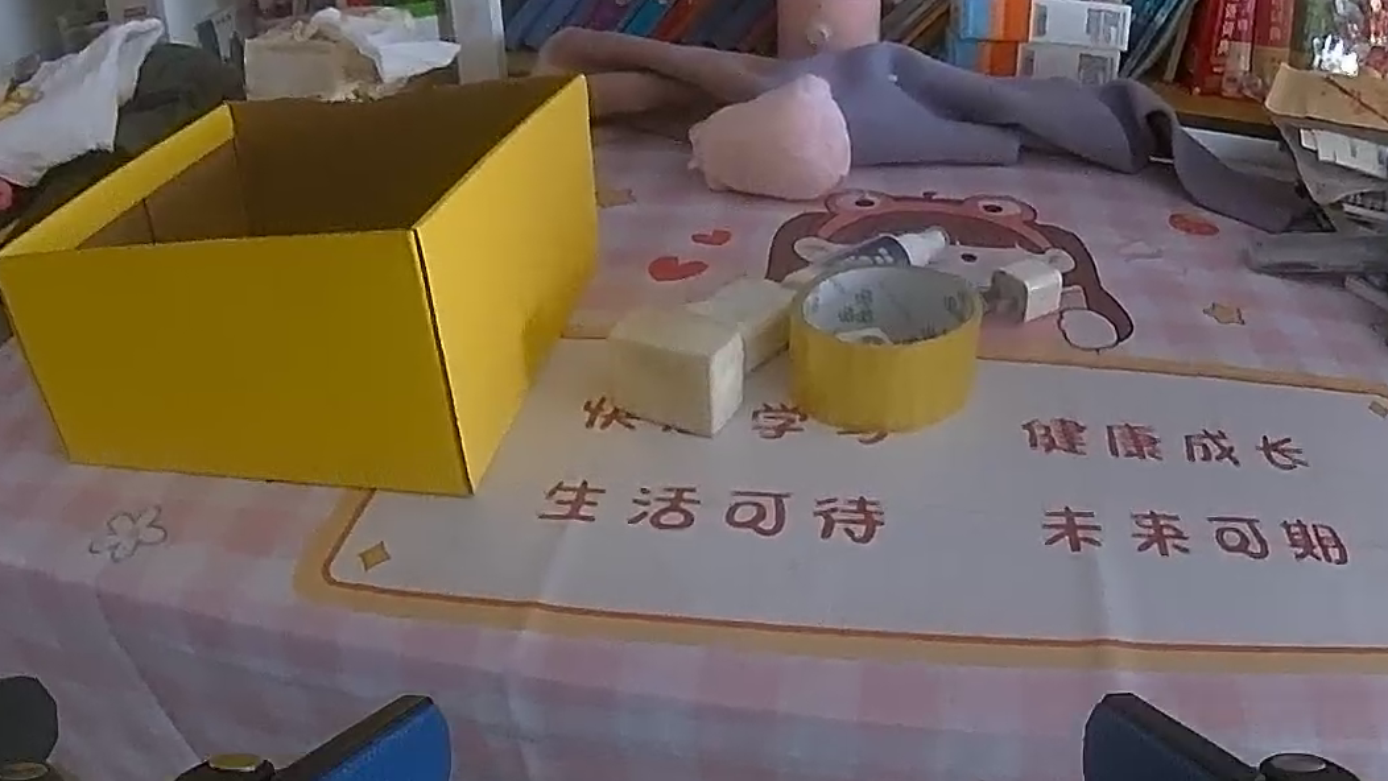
**Question:** With a depth crop keeping only points closer than some threshold, which of the block at (674, 362) or the pink plush toy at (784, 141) could be kept while the other is removed?
**Answer:** the block

**Question:** Would a small pan to the right move the box at (301, 290) closer to the edge of the picture?
**Answer:** yes

**Question:** If a horizontal line sweeps down the photo from its top edge, which would it touch first, the block at (674, 362) or the pink plush toy?
**Answer:** the pink plush toy

**Question:** Zoomed in at the top of this image and scrolling down, which of the block at (674, 362) or the pink plush toy comes into view first?
**Answer:** the pink plush toy

